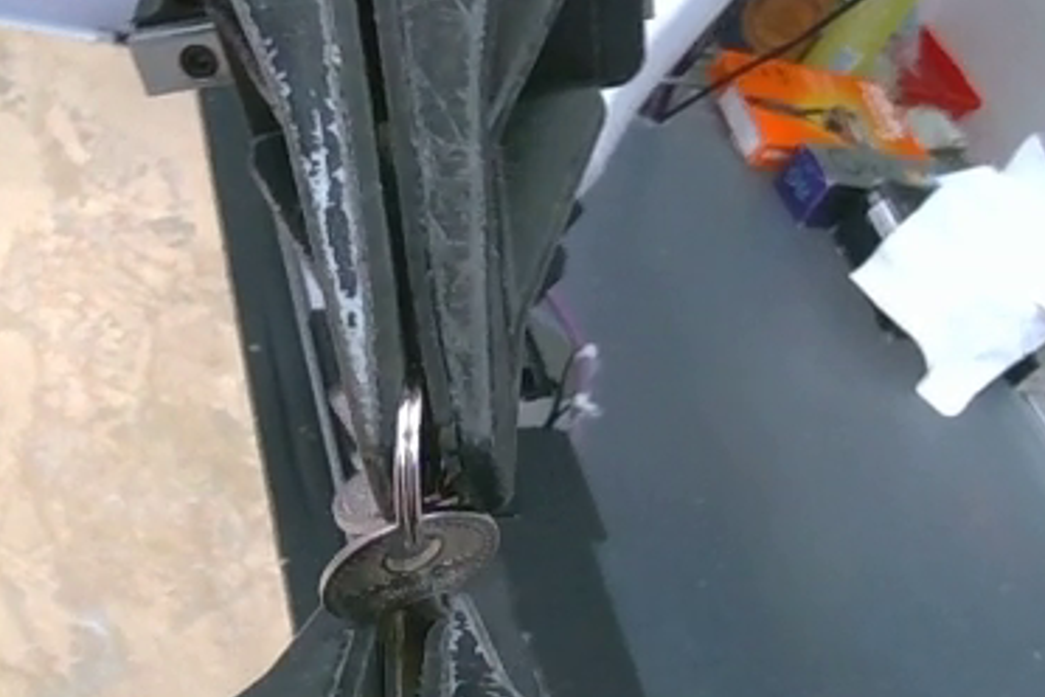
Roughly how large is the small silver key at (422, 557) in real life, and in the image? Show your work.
Real size ≈ 2.1 cm
Endpoints: (322, 593), (496, 531)
Size in pixels = √((496 − 322)² + (593 − 531)²) = 185 px
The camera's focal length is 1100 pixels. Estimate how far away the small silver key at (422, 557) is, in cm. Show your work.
Distance = focal length × real size ÷ size in pixels = 1100 × 2.1 ÷ 185 = 12.5 cm
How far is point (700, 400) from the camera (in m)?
0.63
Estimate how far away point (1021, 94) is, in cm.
266.0
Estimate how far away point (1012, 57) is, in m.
2.69
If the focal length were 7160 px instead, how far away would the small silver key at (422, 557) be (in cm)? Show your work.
Distance = focal length × real size ÷ size in pixels = 7160 × 2.1 ÷ 185 = 81.3 cm
